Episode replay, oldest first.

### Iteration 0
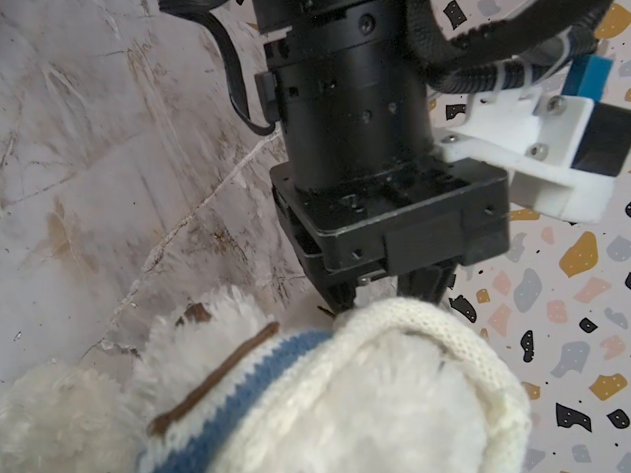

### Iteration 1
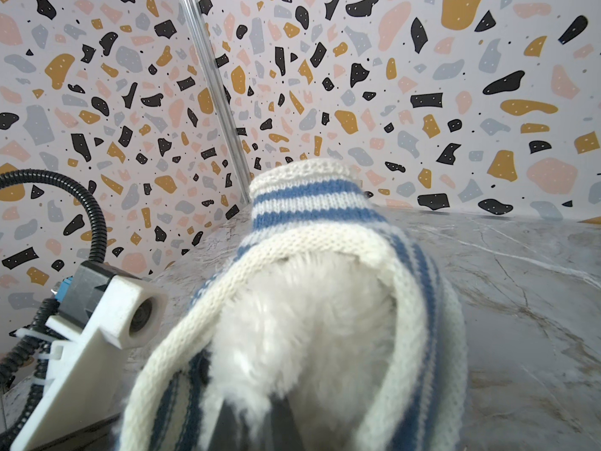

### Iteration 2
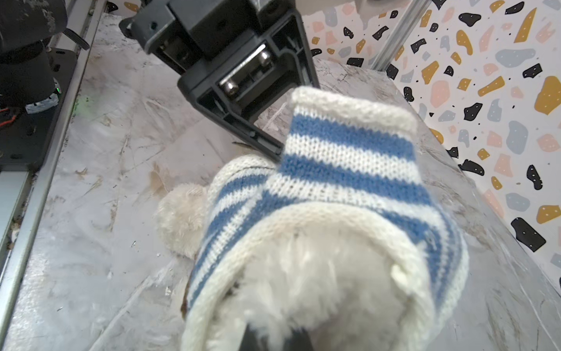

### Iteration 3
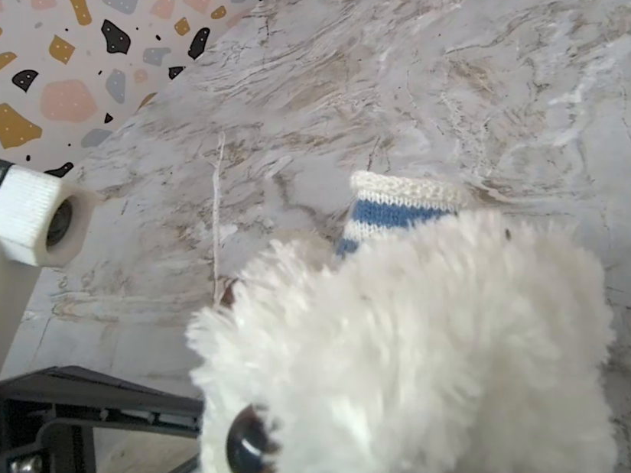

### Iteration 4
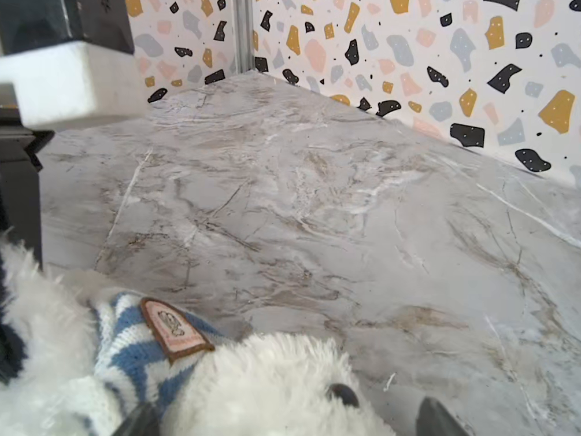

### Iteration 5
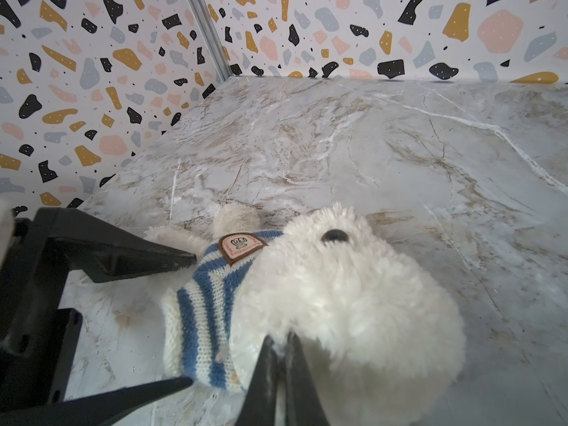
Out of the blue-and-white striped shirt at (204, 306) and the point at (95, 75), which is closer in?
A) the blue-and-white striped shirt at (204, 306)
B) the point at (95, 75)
A) the blue-and-white striped shirt at (204, 306)

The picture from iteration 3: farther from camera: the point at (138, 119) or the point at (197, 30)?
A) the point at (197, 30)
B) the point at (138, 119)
A) the point at (197, 30)

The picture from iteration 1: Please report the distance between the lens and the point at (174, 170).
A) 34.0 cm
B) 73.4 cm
B) 73.4 cm

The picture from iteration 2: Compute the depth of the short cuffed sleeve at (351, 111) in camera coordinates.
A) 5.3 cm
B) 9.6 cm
B) 9.6 cm

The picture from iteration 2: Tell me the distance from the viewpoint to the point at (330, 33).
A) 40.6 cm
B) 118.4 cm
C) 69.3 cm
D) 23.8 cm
C) 69.3 cm

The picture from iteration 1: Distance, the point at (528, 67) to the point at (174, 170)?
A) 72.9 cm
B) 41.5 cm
A) 72.9 cm

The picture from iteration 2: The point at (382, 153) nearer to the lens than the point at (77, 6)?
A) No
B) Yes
B) Yes

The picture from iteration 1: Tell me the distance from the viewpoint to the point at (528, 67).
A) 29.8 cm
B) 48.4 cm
B) 48.4 cm

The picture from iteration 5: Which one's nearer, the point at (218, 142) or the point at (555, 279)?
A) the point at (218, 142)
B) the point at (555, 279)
B) the point at (555, 279)

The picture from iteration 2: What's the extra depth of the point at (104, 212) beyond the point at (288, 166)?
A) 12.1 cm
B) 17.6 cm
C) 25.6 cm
B) 17.6 cm

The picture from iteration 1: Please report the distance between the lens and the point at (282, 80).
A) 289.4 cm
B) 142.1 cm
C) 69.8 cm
C) 69.8 cm

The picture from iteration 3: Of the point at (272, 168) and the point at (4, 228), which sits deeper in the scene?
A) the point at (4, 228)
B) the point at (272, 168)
B) the point at (272, 168)

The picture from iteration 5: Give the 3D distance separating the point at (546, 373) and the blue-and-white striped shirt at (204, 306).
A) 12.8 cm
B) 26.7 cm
B) 26.7 cm

